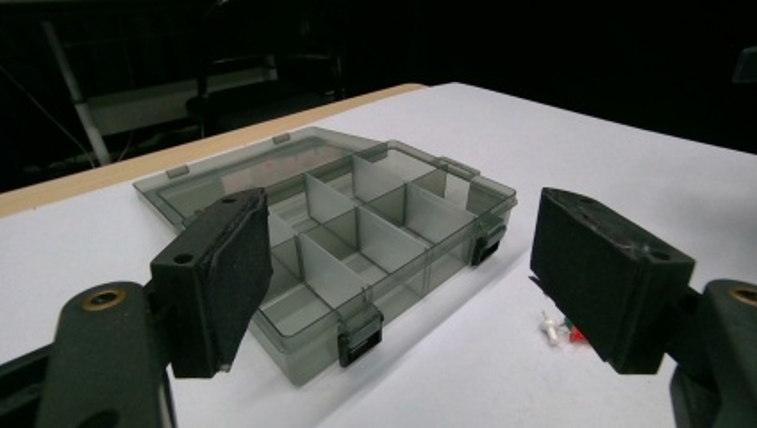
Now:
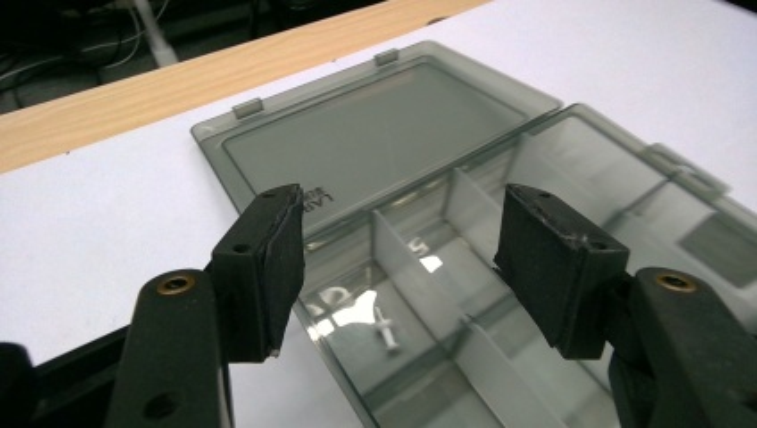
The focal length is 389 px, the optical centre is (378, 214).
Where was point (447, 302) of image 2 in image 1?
[292, 231]
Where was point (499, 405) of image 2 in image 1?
[333, 294]
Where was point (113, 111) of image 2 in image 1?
[71, 189]
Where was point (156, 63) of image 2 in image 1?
hidden
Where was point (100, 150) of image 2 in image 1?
[61, 206]
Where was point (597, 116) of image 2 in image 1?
[405, 146]
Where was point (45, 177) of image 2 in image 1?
[14, 223]
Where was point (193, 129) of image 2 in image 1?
[135, 184]
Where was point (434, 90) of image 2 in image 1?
[313, 152]
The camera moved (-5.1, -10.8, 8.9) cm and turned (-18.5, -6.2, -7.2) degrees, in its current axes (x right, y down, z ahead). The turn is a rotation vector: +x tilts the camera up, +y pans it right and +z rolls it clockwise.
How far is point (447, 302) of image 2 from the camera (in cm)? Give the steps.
Same point in image 1: (292, 231)
Lens distortion: small
With the camera's turn undone = (292, 231) rotated by (18.5, 6.2, 7.2) degrees = (339, 95)
Shift in y = 95 − 302 = -207 px
Pixels from centre = 95 − 214 = -119 px
Depth = (focal length × move down − pixels from centre × move ahead) ÷ shift = (389 × (-10.8) − (-119) × 8.9) ÷ (-207) = (-4201.2 − (-1059.1)) ÷ (-207) = -3142.1 ÷ (-207) = 15.2 cm
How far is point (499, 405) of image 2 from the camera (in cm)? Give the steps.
Same point in image 1: (333, 294)
Lens distortion: small
With the camera's turn undone = (333, 294) rotated by (18.5, 6.2, 7.2) degrees = (374, 164)
Shift in y = 164 − 405 = -241 px
Pixels from centre = 164 − 214 = -50 px
Depth = (focal length × move down − pixels from centre × move ahead) ÷ shift = (389 × (-10.8) − (-50) × 8.9) ÷ (-241) = (-4201.2 − (-445)) ÷ (-241) = -3756.2 ÷ (-241) = 15.6 cm
